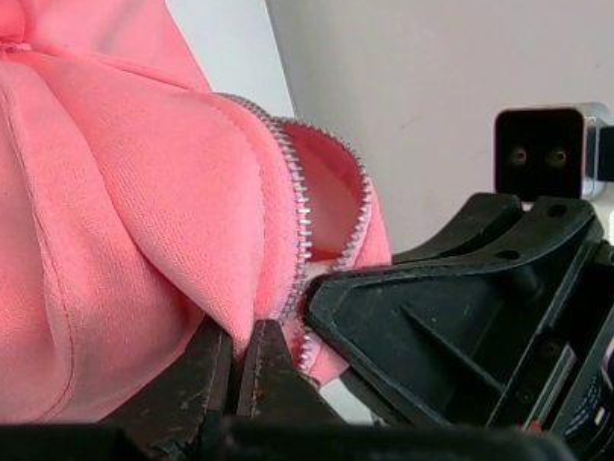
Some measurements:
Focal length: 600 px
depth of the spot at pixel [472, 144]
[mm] Estimated at 696 mm.
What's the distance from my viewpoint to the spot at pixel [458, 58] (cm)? I'd estimate 70.6 cm.
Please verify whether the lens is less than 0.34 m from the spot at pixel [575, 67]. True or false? False.
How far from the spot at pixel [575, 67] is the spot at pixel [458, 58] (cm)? roughly 12.6 cm
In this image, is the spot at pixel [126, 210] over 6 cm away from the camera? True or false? True.
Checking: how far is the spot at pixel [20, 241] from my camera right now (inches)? It's 6.0 in away.
